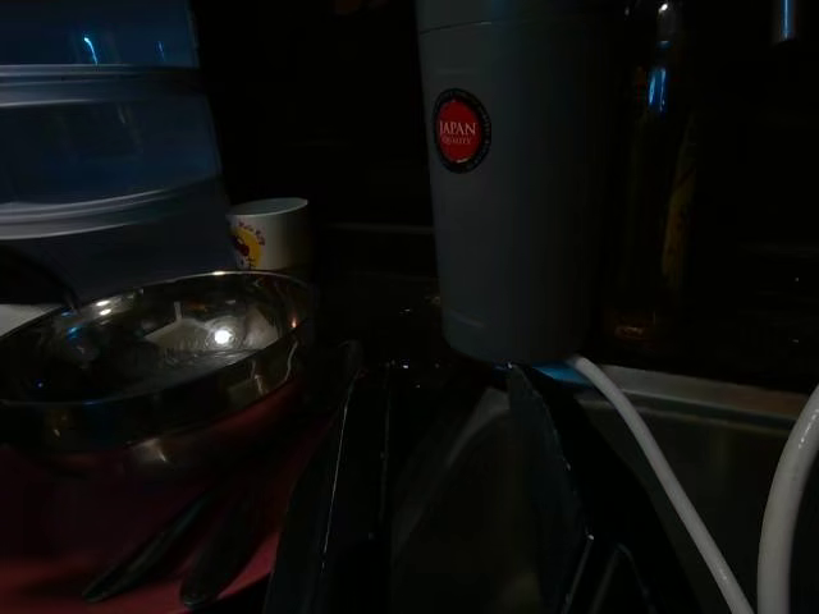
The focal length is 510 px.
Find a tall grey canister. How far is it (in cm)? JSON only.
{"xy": [521, 73], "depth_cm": 27.6}
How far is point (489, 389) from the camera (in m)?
0.381
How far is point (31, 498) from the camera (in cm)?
25.2
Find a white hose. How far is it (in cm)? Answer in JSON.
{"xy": [797, 457], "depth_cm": 21.3}
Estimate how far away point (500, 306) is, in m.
0.338
